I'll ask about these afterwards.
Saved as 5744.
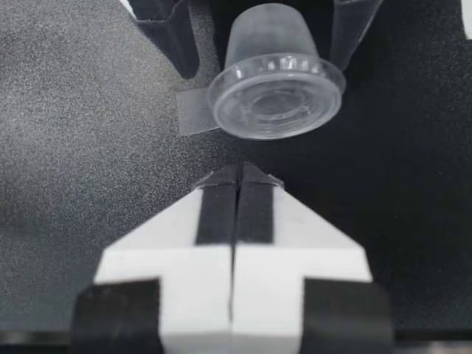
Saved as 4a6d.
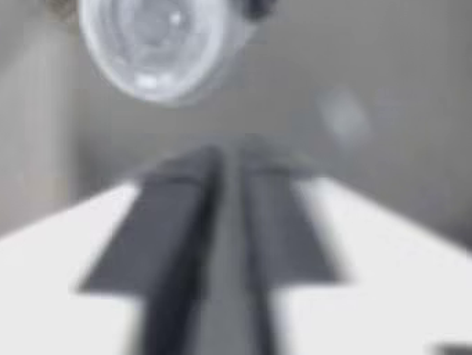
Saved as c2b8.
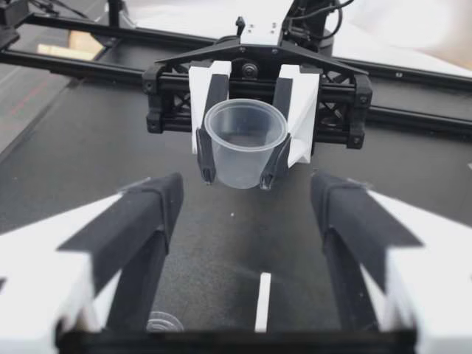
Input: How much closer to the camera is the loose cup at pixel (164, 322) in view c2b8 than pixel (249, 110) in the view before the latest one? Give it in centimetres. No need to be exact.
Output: 12
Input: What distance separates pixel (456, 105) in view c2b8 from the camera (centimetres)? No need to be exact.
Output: 79
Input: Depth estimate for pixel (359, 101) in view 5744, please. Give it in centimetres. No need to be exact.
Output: 17
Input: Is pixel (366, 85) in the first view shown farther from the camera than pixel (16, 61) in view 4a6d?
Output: no
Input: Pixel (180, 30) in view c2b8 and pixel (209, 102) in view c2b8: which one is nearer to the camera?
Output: pixel (209, 102) in view c2b8
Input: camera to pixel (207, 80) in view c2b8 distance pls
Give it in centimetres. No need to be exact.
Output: 29
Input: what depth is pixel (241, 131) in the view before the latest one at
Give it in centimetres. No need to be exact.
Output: 50
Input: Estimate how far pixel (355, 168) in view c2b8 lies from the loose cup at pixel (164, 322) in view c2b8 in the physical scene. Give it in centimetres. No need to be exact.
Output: 34
